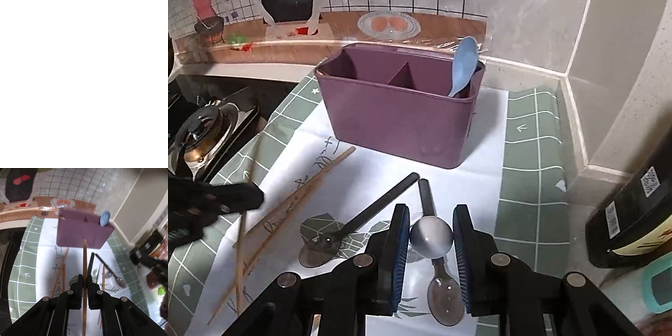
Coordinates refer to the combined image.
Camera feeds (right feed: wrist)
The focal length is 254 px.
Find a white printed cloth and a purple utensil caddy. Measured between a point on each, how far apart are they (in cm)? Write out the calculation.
White printed cloth: pixel (473, 163), depth ≈ 31.4 cm
Purple utensil caddy: pixel (399, 114), depth ≈ 26.3 cm
Difference in the image plane ≈ 10.2 cm
Depth difference = 31.4 - 26.3 = 5.1 cm
Straight-line distance = √(difference in the image plane² + depth difference²) = √(10.2² + 5.1²) = 11.4 cm
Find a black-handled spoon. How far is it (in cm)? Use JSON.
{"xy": [366, 216], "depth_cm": 26.1}
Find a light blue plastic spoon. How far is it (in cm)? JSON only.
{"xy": [464, 64], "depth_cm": 27.1}
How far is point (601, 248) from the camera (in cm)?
20.5
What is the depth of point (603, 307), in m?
0.05
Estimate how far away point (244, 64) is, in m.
0.52
